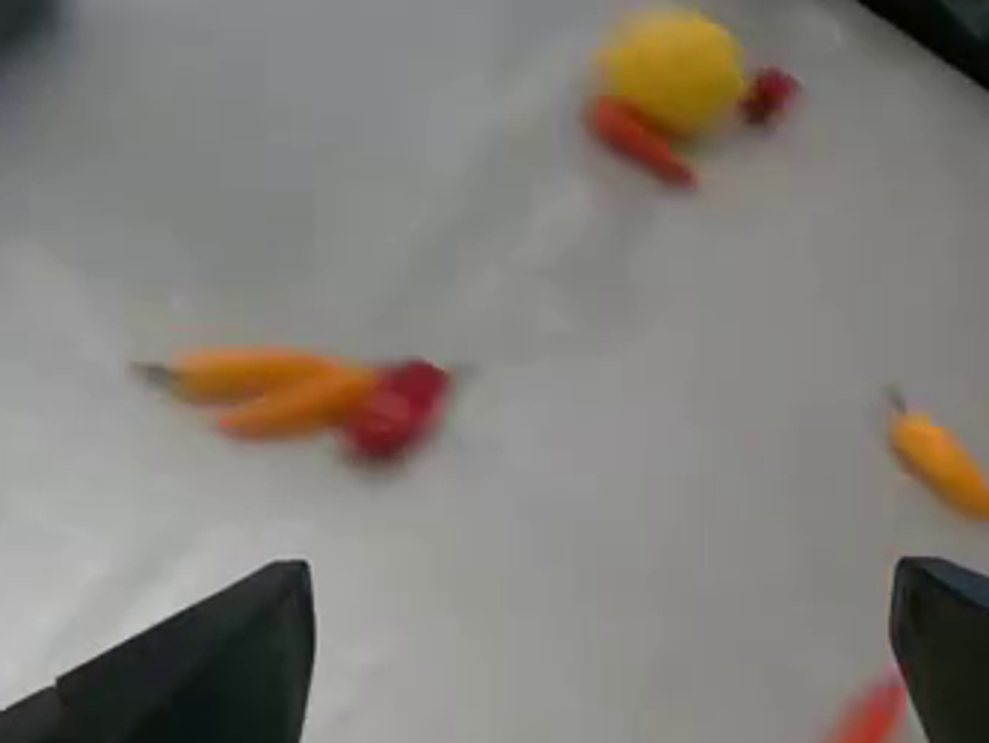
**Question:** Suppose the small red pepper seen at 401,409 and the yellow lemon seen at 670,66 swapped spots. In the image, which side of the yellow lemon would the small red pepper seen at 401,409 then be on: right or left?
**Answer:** right

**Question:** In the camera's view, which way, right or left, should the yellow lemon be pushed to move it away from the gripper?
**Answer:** right

